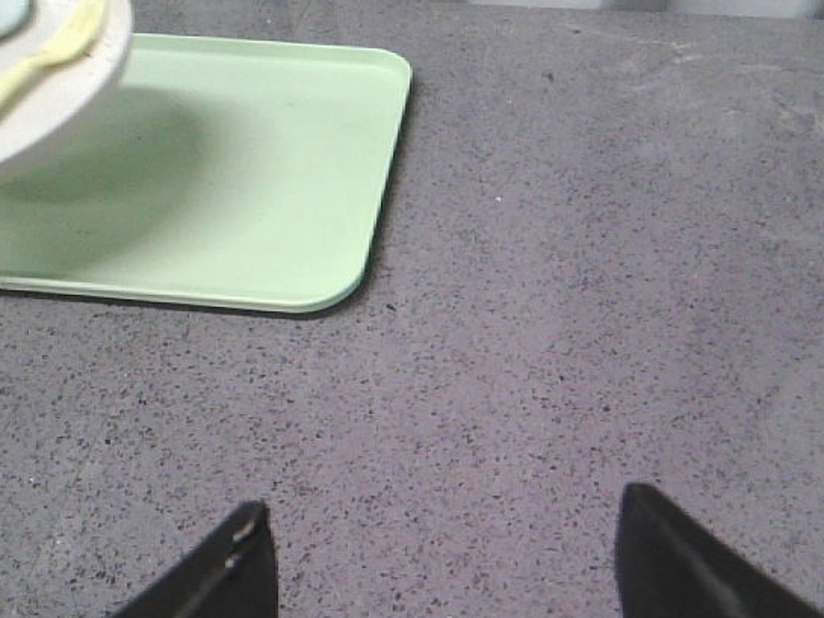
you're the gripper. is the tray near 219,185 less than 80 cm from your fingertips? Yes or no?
yes
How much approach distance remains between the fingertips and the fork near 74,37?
12.4 in
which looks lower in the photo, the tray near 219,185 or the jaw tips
the jaw tips
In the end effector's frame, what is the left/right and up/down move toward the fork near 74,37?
left: 7.5 in, up: 3.3 in
